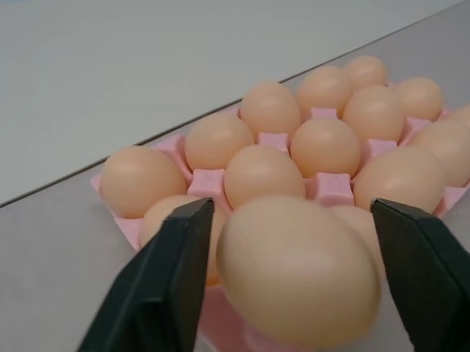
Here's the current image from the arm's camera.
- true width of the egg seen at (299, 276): 1.8 in.
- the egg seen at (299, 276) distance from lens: 3.1 in.
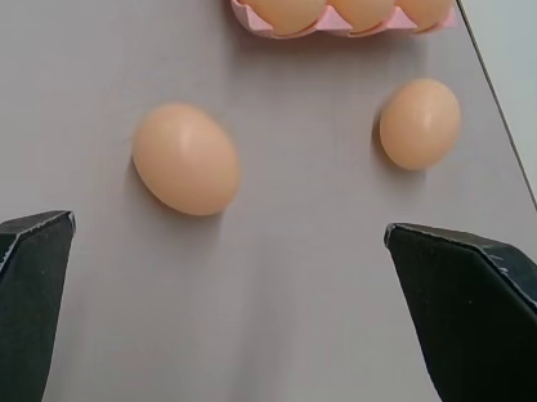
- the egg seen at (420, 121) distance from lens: 9.7 in.
